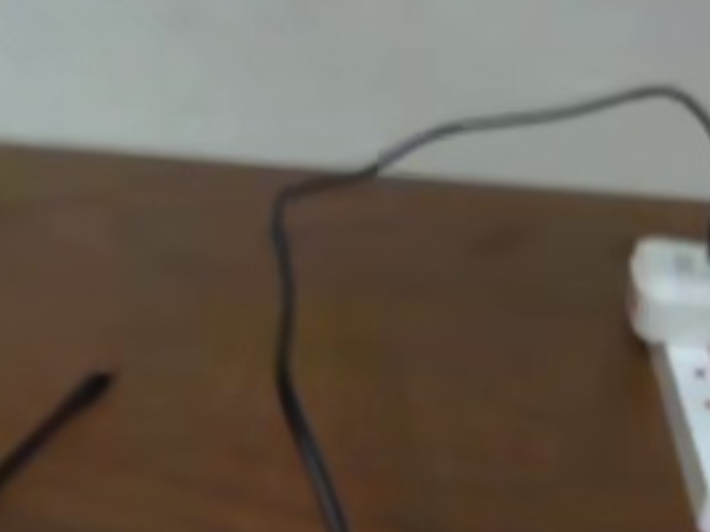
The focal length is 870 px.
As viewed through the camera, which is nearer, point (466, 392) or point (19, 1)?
point (466, 392)

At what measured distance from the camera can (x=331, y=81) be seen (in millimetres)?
620

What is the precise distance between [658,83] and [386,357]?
293 mm

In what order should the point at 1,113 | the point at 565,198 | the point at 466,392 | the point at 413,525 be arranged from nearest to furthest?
the point at 413,525 → the point at 466,392 → the point at 565,198 → the point at 1,113

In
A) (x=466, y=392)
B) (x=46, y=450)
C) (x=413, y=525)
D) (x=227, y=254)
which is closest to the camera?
(x=413, y=525)

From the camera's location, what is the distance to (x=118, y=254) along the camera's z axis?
1.775 ft

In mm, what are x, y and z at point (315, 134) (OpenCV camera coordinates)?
(-29, -100, 644)

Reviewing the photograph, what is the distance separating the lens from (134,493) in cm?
37.8

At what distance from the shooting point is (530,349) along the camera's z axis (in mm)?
457

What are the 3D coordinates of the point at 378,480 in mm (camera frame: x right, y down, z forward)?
(11, 91, 384)

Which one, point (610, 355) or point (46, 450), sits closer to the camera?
point (46, 450)

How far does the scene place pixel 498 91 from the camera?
0.607 meters

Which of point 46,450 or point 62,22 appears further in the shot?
point 62,22

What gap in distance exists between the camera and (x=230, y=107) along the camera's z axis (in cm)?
64.3

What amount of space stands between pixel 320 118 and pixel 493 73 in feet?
0.431

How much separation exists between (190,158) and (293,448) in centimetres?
32.1

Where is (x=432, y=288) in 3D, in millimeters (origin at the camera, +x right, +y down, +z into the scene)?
(45, 12, 506)

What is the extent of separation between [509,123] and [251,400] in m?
0.302

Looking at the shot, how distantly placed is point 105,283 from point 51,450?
0.450 feet

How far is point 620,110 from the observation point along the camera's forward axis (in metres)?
0.601

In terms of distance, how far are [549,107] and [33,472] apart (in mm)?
409

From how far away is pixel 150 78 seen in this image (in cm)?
63.9

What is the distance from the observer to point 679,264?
0.422 meters
